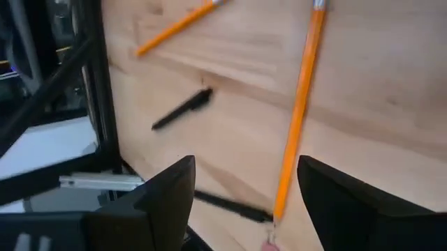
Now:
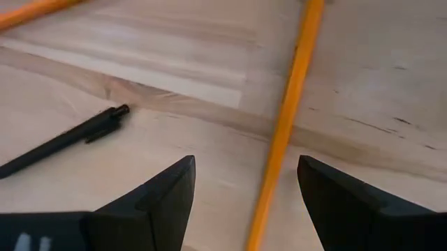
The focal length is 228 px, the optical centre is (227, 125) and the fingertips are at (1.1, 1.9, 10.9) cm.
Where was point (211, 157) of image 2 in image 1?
[258, 124]
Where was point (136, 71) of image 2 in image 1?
[217, 66]
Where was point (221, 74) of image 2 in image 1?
[263, 67]
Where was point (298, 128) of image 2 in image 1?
[310, 105]
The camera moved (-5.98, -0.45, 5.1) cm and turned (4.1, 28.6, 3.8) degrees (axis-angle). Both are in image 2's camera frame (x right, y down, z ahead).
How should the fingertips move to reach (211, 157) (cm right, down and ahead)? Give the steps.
Match in image 1: (258, 124)
Lens distortion: small
Without the rotation = (258, 124) rotated by (-4.1, -28.6, -3.8) degrees = (141, 143)
Shift in x = 141 - 211 = -70 px
Pixels from centre = 141 - 227 = -86 px
Depth = (focal length · move right - pixels from centre · move ahead) / shift = (228 · (-5.98) - (-86) · 5.1) / (-70) = (-1363.44 - (-438.6)) / (-70) = -924.84 / (-70) = 13.2 cm
Right of the camera = (x - centre x) · depth / focal length = (211 - 227) · 13.2 / 228 = -0.9 cm
Down from the camera = (y - centre y) · depth / focal length = (157 - 125) · 13.2 / 228 = 1.9 cm
From the fingertips = (right, down, depth) - fingertips = (-0.9, 1.9, 13.2) - (1.1, 1.9, 10.9) = (-2.0, 0.0, 2.3) cm
Is that point where the fingertips would close? no
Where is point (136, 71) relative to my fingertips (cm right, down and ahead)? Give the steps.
Match in image 1: (217, 66)
Lens distortion: small
Without the rotation = (217, 66) rotated by (-4.1, -28.6, -3.8) degrees = (86, 80)
Shift in x = 86 - 136 = -50 px
Pixels from centre = 86 - 227 = -141 px
Depth = (focal length · move right - pixels from centre · move ahead) / shift = (228 · (-5.98) - (-141) · 5.1) / (-50) = (-1363.44 - (-719.1)) / (-50) = -644.34 / (-50) = 12.9 cm
Right of the camera = (x - centre x) · depth / focal length = (136 - 227) · 12.9 / 228 = -5.1 cm
Down from the camera = (y - centre y) · depth / focal length = (71 - 125) · 12.9 / 228 = -3.1 cm
From the fingertips = (right, down, depth) - fingertips = (-5.1, -3.1, 12.9) - (1.1, 1.9, 10.9) = (-6.2, -5.0, 2.0) cm
Is that point where the fingertips would close? no
